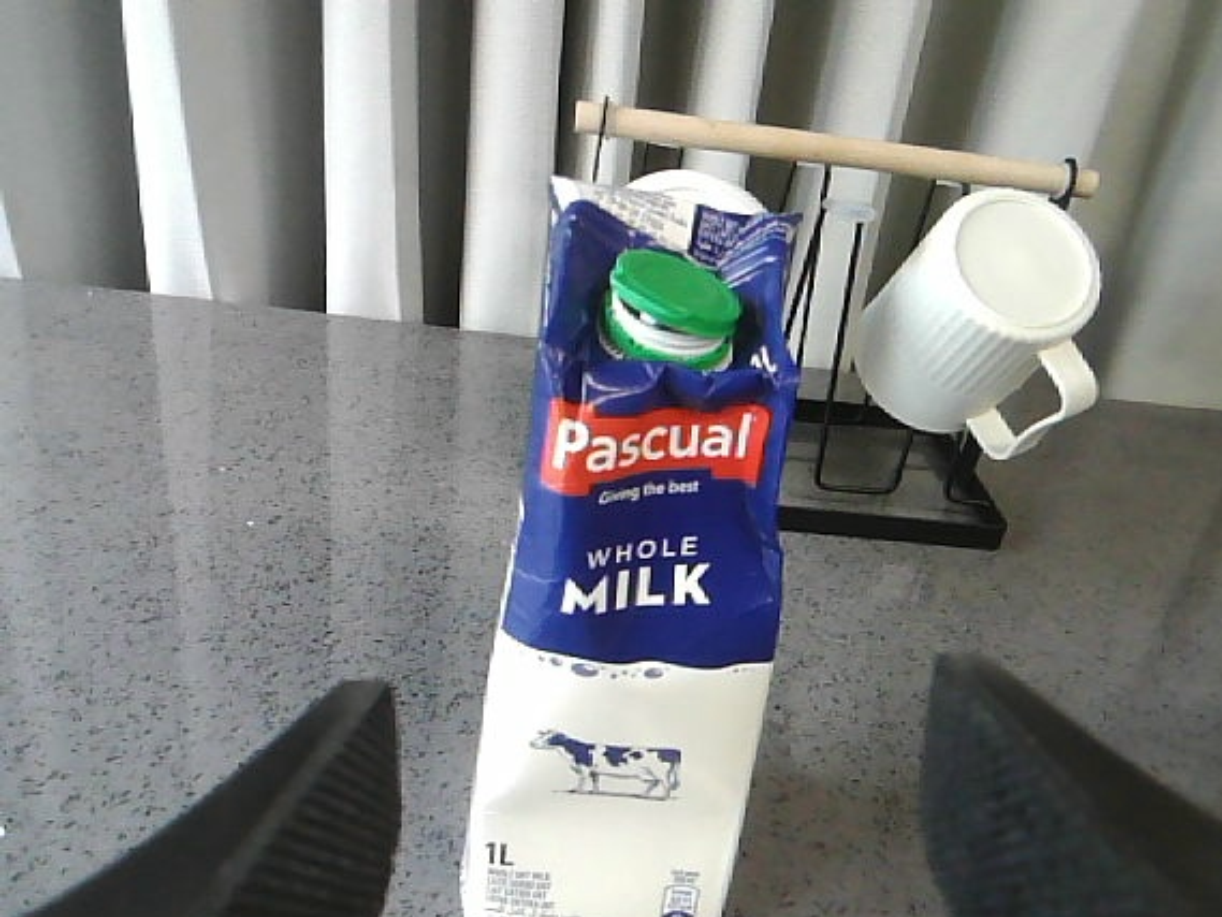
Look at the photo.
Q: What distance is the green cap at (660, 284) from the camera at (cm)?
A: 22.8 centimeters
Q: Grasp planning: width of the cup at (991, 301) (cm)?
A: 10.0 centimeters
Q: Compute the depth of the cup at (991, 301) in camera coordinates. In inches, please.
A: 17.2 inches
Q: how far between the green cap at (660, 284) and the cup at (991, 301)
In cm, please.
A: 24.8 centimeters
